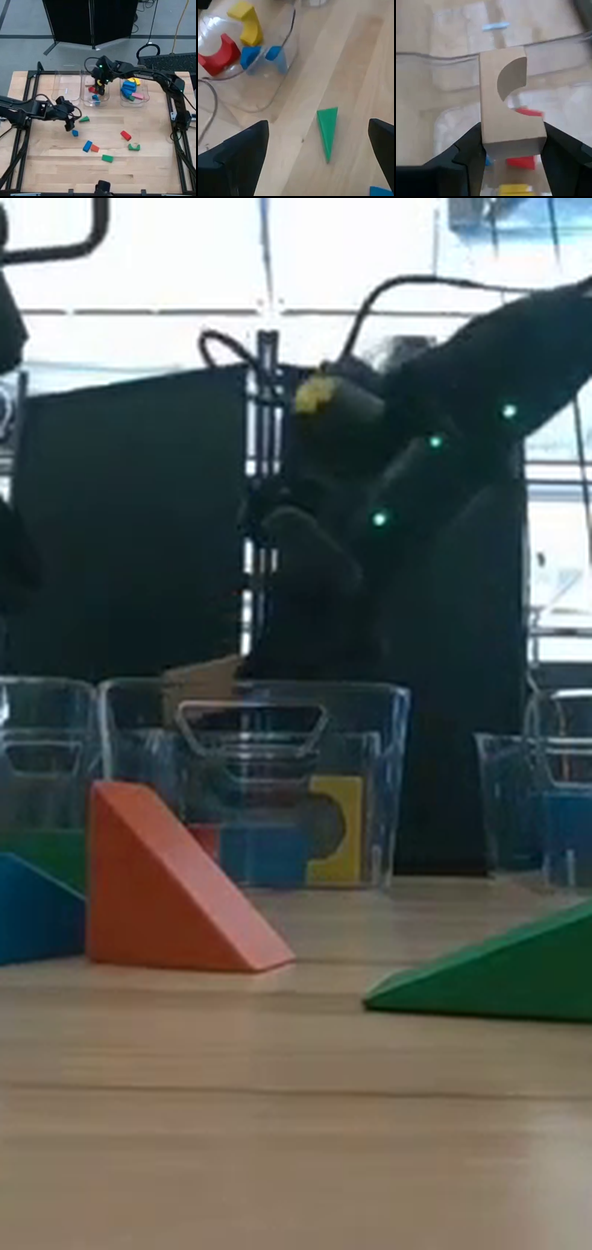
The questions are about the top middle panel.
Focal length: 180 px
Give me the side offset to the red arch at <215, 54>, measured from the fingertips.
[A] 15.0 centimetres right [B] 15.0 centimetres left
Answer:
B
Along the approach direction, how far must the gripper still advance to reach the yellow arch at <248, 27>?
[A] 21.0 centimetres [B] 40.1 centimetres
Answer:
A
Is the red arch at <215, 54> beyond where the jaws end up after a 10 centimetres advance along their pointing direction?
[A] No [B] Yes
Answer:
B
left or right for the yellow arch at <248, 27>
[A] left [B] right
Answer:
A
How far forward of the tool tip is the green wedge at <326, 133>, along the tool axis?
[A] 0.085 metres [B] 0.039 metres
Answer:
A
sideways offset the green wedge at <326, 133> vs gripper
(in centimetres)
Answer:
1.9 centimetres right
